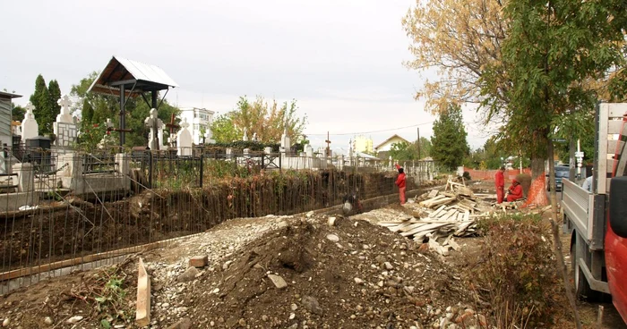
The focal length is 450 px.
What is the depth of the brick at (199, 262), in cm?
598.8
